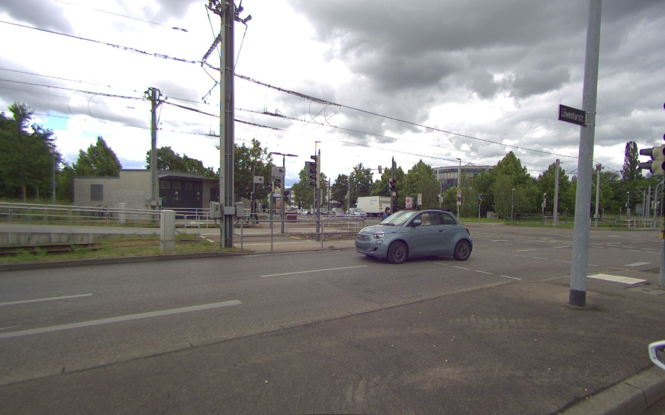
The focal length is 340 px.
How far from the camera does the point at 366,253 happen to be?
10784mm

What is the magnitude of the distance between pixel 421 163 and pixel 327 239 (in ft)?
171

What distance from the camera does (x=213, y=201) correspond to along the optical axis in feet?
35.7

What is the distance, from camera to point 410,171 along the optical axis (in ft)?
248

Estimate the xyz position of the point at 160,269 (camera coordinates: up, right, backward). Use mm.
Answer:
(-1285, -3906, -7614)

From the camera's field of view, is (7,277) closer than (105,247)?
Yes

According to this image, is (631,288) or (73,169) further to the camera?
(73,169)

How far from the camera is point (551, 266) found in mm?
8855

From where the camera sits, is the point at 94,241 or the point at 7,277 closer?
the point at 7,277

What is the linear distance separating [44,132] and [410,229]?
2885cm

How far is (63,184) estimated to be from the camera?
32.4m

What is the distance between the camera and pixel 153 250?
9539 millimetres

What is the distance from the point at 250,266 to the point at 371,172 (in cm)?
7147

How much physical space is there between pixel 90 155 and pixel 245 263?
42.8 m

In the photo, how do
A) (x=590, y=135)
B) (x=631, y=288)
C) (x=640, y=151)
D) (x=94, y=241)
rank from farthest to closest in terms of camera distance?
1. (x=94, y=241)
2. (x=640, y=151)
3. (x=631, y=288)
4. (x=590, y=135)

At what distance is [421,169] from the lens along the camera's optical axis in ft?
205

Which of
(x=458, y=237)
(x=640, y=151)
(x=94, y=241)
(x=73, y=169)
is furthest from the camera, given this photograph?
(x=73, y=169)

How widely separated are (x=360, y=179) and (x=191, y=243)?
6632 centimetres

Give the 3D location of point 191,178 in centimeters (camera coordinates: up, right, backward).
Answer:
(269, -1292, -3057)

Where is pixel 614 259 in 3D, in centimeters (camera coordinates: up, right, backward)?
(-146, 852, -1038)

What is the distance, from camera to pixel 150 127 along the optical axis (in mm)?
21938

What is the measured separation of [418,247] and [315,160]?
22.4 feet

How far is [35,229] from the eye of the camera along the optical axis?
510 inches
